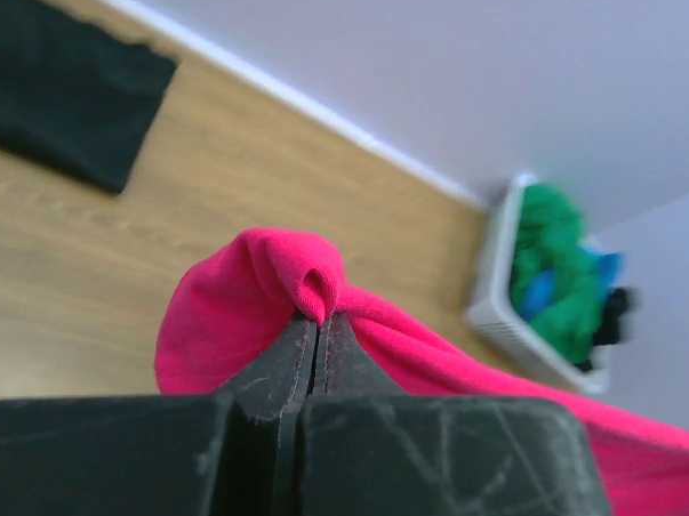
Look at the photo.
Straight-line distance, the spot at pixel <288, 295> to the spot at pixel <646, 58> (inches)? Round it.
~28 in

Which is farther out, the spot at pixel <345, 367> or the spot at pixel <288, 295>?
The spot at pixel <288, 295>

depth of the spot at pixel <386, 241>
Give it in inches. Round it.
~27 in

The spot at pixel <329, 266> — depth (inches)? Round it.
~5 in

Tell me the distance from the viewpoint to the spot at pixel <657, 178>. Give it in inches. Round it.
~32 in

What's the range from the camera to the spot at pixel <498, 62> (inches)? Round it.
~25 in

